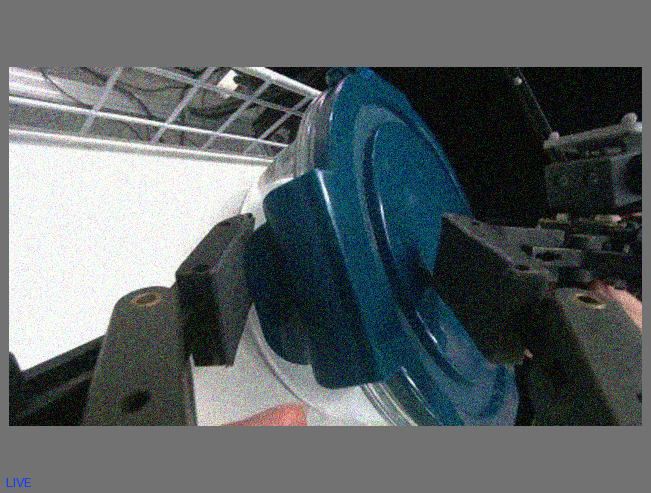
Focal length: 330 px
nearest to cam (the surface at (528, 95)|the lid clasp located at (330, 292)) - The lid clasp located at (330, 292)
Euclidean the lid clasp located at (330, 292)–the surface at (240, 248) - 3.1 cm
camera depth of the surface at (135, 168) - 12.6 cm
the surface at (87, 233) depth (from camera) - 10.4 cm
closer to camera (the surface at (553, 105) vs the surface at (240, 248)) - The surface at (240, 248)
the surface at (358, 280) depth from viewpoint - 7.4 cm
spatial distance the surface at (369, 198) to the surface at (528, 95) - 127.1 cm
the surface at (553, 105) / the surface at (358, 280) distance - 131.6 cm
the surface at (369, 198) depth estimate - 9.2 cm
